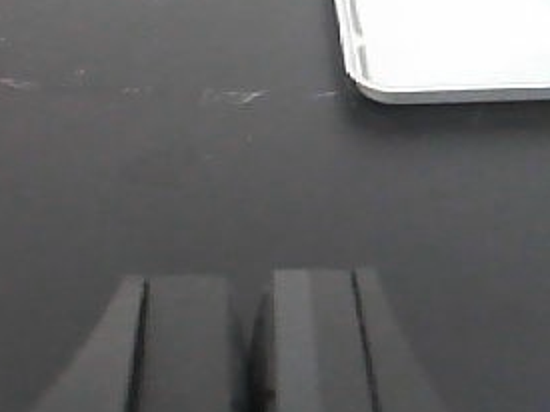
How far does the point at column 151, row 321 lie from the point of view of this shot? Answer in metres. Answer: Roughly 0.106 metres from the viewpoint.
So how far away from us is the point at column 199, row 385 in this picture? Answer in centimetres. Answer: Around 9.8 centimetres.
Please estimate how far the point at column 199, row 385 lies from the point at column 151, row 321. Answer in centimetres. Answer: Around 1.2 centimetres, point to point.
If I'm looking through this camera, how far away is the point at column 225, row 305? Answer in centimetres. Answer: It's 10.9 centimetres away.
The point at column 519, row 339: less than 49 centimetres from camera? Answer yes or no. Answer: Yes.
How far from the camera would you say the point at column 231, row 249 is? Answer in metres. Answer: Around 0.318 metres.
